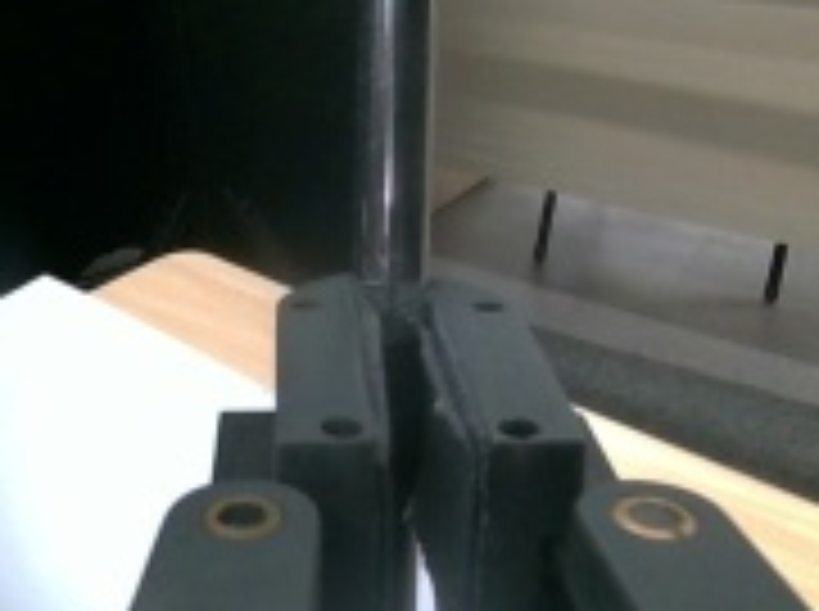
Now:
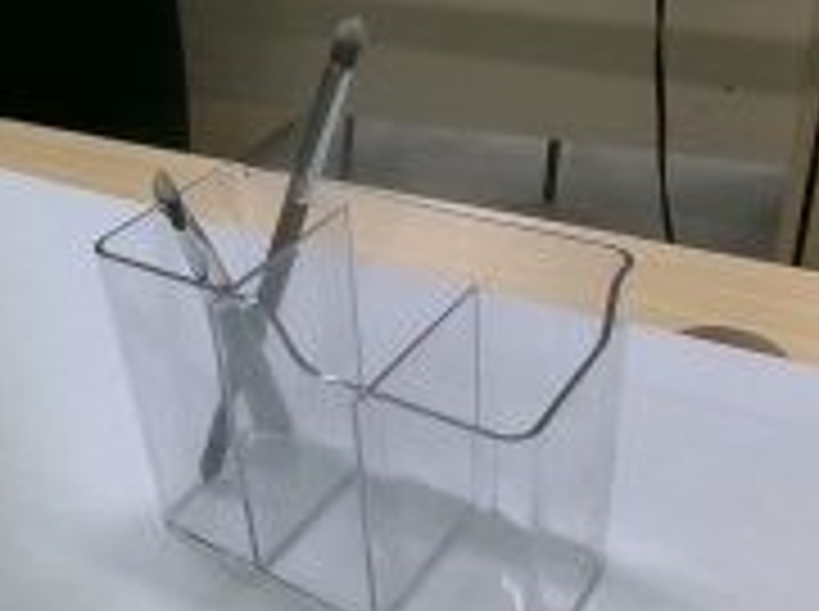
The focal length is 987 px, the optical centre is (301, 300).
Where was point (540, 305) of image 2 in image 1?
out of view
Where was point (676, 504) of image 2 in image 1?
out of view
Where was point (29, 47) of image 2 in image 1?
[229, 102]
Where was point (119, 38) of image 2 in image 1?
[324, 104]
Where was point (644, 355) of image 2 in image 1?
out of view
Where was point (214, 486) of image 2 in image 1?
out of view
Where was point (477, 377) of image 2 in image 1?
out of view
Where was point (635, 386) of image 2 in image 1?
out of view
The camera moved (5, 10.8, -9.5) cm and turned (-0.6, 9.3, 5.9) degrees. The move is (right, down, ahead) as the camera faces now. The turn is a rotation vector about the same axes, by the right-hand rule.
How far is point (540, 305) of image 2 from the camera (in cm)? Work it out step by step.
Match in image 1: out of view, so can't triangulate
Depth by eye ≈ 24.8 cm
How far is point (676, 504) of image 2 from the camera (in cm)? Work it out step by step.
Match in image 1: out of view, so can't triangulate
Depth by eye ≈ 29.6 cm
